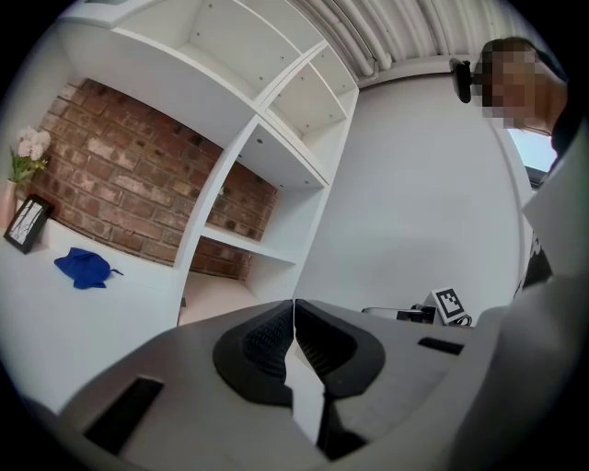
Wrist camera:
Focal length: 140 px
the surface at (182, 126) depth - 330 millimeters
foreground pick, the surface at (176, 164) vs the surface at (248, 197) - the surface at (176, 164)
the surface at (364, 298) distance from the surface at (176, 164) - 861 millimeters
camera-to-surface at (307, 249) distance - 389 millimeters
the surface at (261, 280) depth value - 451 millimeters
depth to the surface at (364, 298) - 503 millimeters
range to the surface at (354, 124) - 860 millimeters
